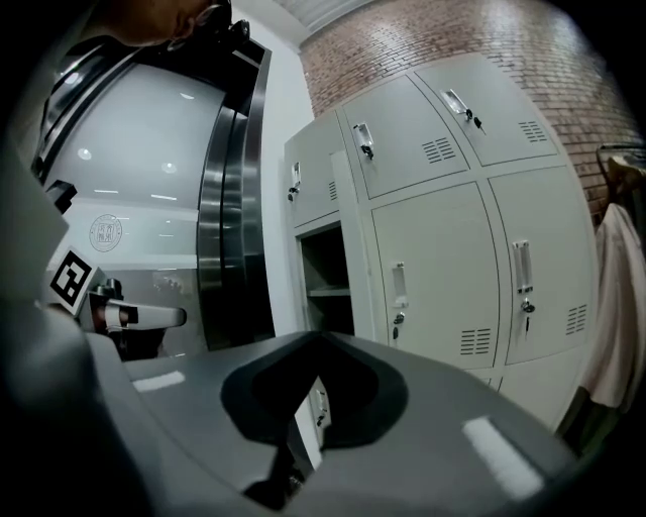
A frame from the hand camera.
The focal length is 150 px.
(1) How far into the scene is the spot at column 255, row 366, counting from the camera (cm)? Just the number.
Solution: 5.5
